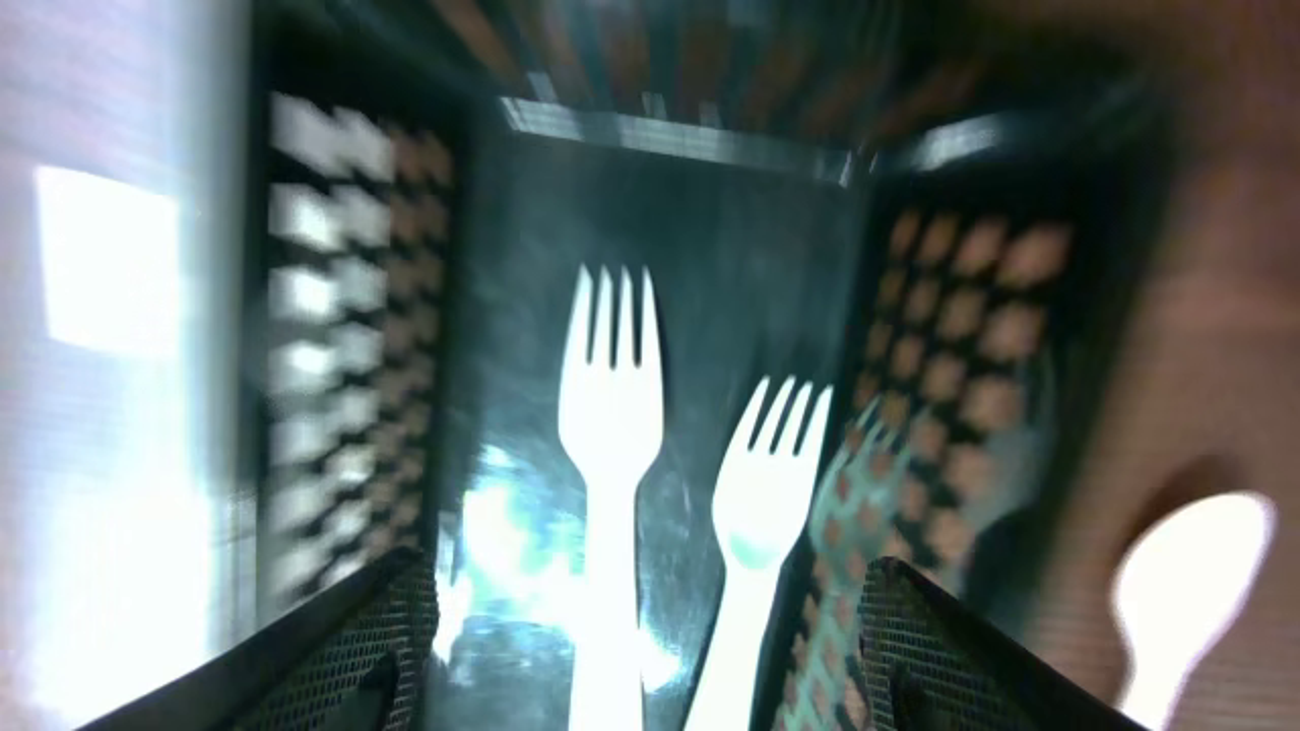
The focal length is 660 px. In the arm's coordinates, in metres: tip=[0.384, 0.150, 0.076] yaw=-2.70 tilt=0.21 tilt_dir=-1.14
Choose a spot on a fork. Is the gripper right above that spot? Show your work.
Fork: pixel (612, 388)
Where the gripper would land: (644, 433)
Gap right in the picture ≈ -0.008 m
Gap up in the picture ≈ 0.011 m
Picture right, in the arm's axes = (cos(yaw), sin(yaw)) = (cos(-2.70), sin(-2.70)) = (-0.904, -0.427)
Picture up, in the arm's axes = (-sin(yaw), cos(yaw)) = (0.427, -0.904)
Move = gap right * picture right + gap up * picture up = -0.008 * (-0.904, -0.427) + 0.011 * (0.427, -0.904) = (0.012, -0.007) m
New position = tip + move = (0.384, 0.150) + (0.012, -0.007) = (0.396, 0.143) m
Distance to move = sqrt(0.012^2 + (-0.007)^2) = 0.014 m
Lined up (within 0.02 m)? 0.014 < 0.02, so yes
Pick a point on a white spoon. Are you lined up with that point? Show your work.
White spoon: pixel (1189, 567)
Where the gripper would land: (644, 433)
Gap right in the picture ≈ 0.158 m
Gap up in the picture ≈ -0.043 m
Picture right, in the arm's axes = (cos(yaw), sin(yaw)) = (cos(-2.70), sin(-2.70)) = (-0.904, -0.427)
Picture up, in the arm's axes = (-sin(yaw), cos(yaw)) = (0.427, -0.904)
Move = gap right * picture right + gap up * picture up = 0.158 * (-0.904, -0.427) + (-0.043) * (0.427, -0.904) = (-0.161, -0.029) m
New position = tip + move = (0.384, 0.150) + (-0.161, -0.029) = (0.223, 0.121) m
Distance to move = sqrt((-0.161)^2 + (-0.029)^2) = 0.164 m
Lined up (within 0.02 m)? 0.164 >= 0.02, so no
